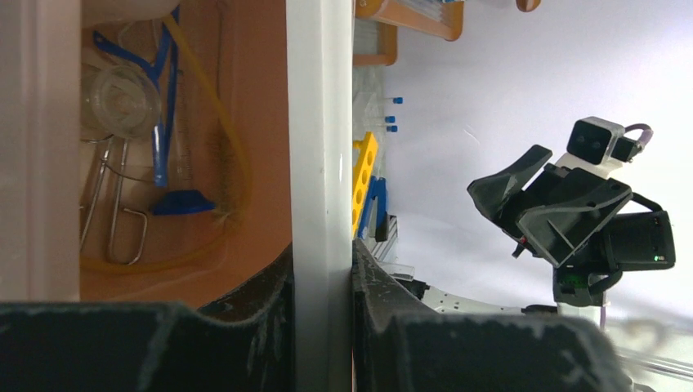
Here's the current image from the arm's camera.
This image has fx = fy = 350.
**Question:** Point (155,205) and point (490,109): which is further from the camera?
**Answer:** point (490,109)

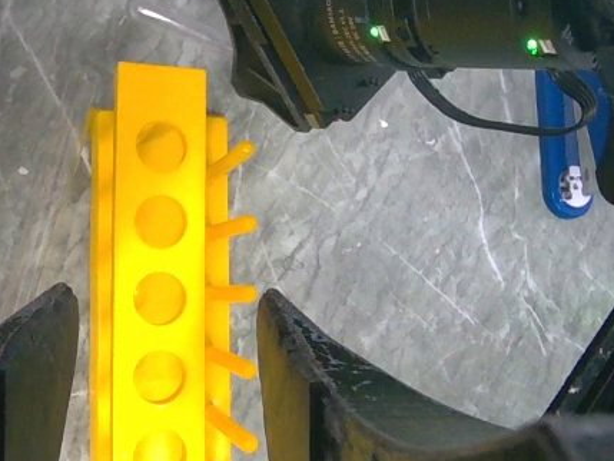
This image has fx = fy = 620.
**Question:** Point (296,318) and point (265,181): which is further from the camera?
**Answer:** point (265,181)

